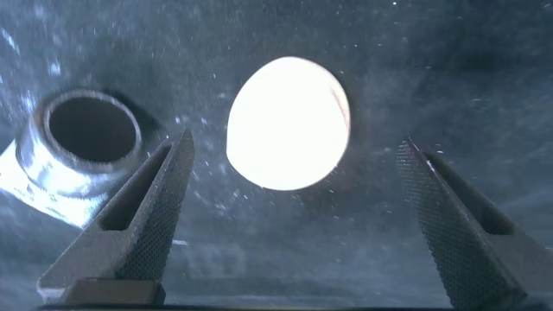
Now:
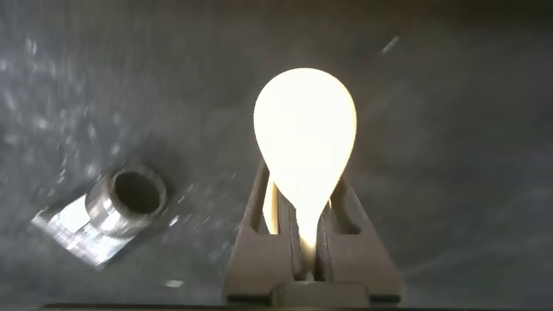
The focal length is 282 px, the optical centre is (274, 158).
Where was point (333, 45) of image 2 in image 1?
out of view
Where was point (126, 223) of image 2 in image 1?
[83, 178]
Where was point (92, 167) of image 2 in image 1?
[29, 98]
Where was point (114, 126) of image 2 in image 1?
[40, 26]
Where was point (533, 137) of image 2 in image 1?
out of view
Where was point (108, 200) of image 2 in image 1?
[43, 148]
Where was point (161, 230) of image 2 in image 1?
hidden
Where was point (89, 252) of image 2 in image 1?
[62, 214]
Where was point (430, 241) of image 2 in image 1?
[524, 175]
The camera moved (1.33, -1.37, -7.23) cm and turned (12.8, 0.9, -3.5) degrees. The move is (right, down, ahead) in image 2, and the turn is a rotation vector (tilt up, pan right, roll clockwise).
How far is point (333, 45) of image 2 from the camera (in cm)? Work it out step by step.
Match in image 1: out of view, so can't triangulate
Depth by eye ~ 17.4 cm
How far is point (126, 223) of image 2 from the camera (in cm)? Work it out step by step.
Match in image 1: (83, 178)
Lens distortion: small
Without the rotation = (83, 178) rotated by (-12.8, -0.9, 3.5) degrees = (66, 231)
Parallax in x = 66 - 126 = -60 px
Pixels from centre = 66 - 274 = -208 px
Depth = (focal length * move right - pixels from centre * move ahead) / parallax = (282 * 1.33 - (-208) * (-7.23)) / (-60) = (375.06 - 1503.84) / (-60) = -1128.78 / (-60) = 18.8 cm
